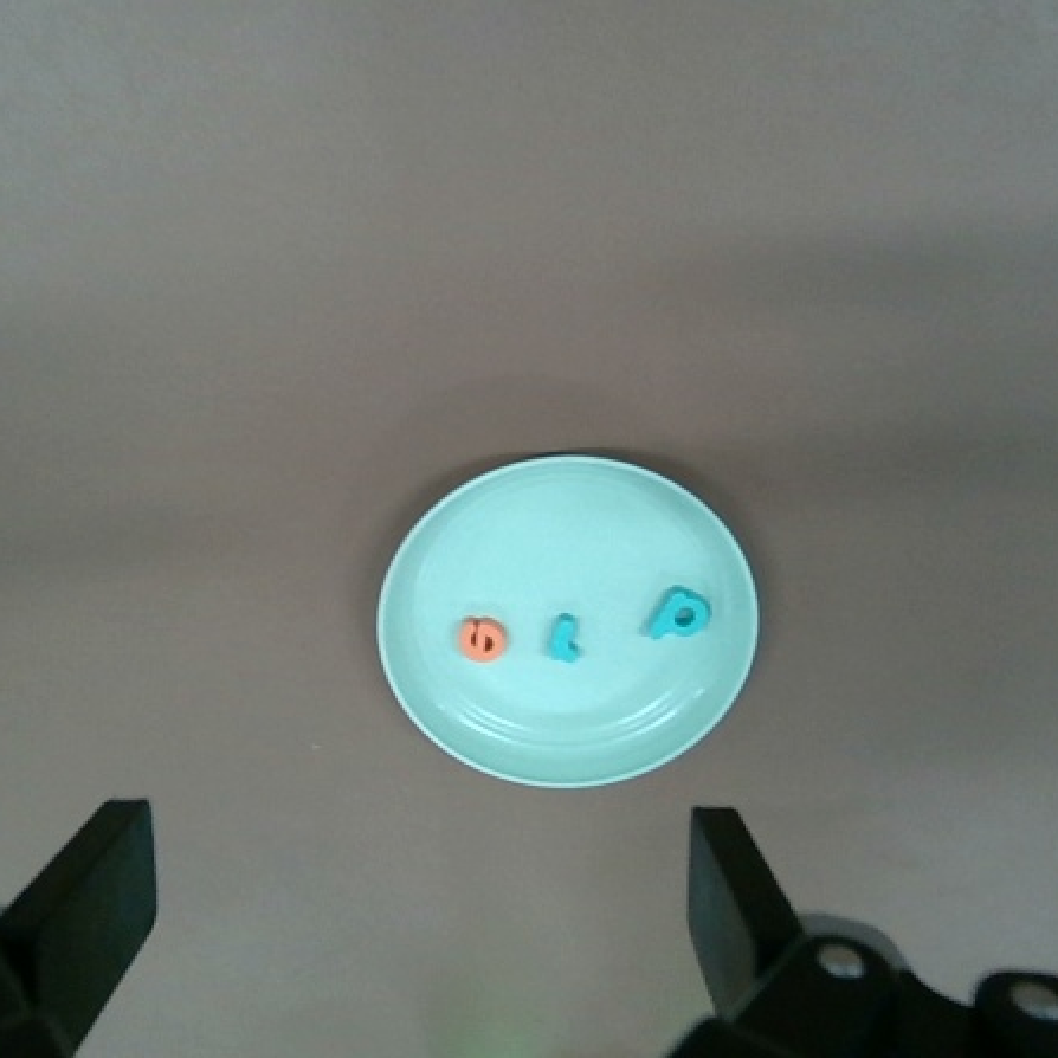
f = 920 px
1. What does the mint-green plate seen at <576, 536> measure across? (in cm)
19.7
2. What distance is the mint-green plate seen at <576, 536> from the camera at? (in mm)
480
